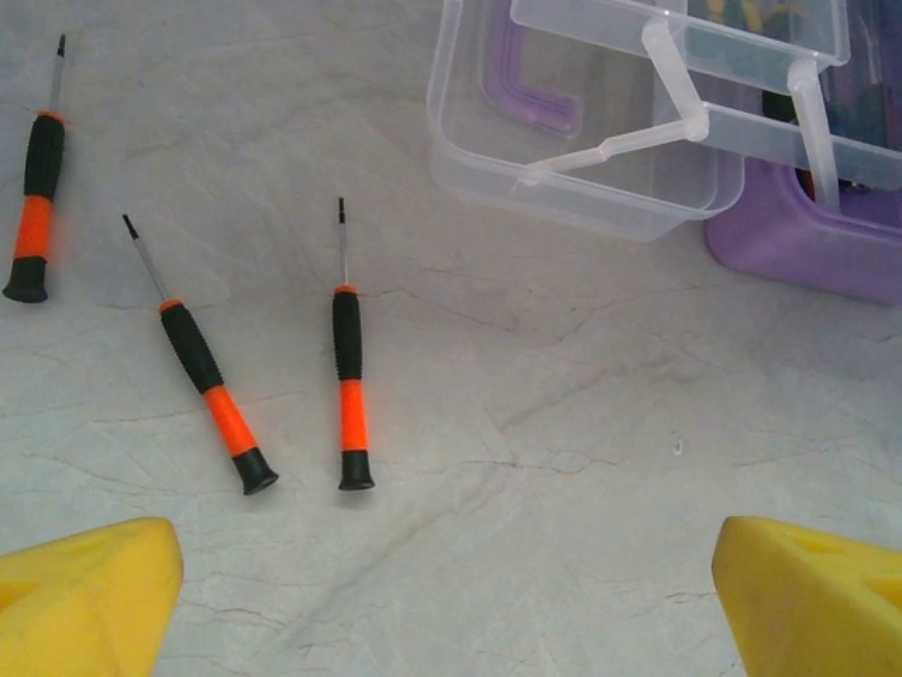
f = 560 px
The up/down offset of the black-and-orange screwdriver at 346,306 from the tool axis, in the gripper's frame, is 28mm down.
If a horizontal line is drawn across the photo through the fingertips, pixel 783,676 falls below it.
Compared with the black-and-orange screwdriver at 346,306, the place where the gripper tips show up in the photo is lower.
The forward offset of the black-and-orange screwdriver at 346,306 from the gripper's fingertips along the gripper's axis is 175mm.
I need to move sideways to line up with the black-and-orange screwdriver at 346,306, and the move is 46mm left.
